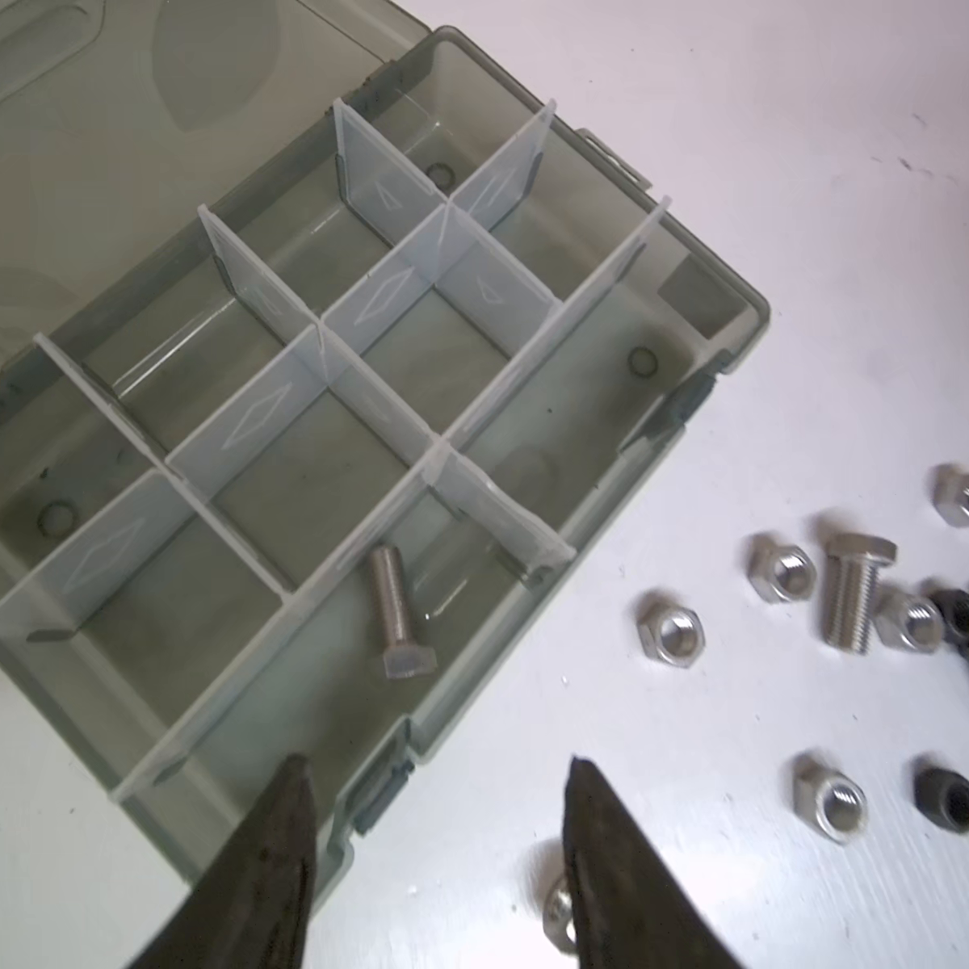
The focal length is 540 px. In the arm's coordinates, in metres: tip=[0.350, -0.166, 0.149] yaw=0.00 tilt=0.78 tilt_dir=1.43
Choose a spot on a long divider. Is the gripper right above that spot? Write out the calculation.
Long divider: pixel (231, 677)
Going straight down, the gripper lands at: (402, 723)
Error right in the image: about -0.056 m
Error up in the image: about 0.016 m
Image right, in the arm's axes = (cos(yaw), sin(yaw)) = (cos(0.00), sin(0.00)) = (1.000, 0.000)
Image up, in the arm's axes = (-sin(yaw), cos(yaw)) = (0.000, 1.000)
Move = error right * image right + error up * image up = -0.056 * (1.000, 0.000) + 0.016 * (0.000, 1.000) = (-0.056, 0.016) m
New position = tip + move = (0.350, -0.166) + (-0.056, 0.016) = (0.294, -0.150) m
Distance to move = sqrt((-0.056)^2 + 0.016^2) = 0.058 m
Lined up (within 0.02 m)? 0.058 >= 0.02, so no
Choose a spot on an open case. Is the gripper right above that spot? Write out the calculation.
Open case: pixel (4, 211)
Going straight down, the gripper lands at: (402, 723)
Error right in the image: about -0.188 m
Error up in the image: about 0.209 m
Image right, in the arm's axes = (cos(yaw), sin(yaw)) = (cos(0.00), sin(0.00)) = (1.000, 0.000)
Image up, in the arm's axes = (-sin(yaw), cos(yaw)) = (0.000, 1.000)
Move = error right * image right + error up * image up = -0.188 * (1.000, 0.000) + 0.209 * (0.000, 1.000) = (-0.188, 0.209) m
New position = tip + move = (0.350, -0.166) + (-0.188, 0.209) = (0.162, 0.043) m
Distance to move = sqrt((-0.188)^2 + 0.209^2) = 0.281 m
Lined up (within 0.02 m)? 0.281 >= 0.02, so no
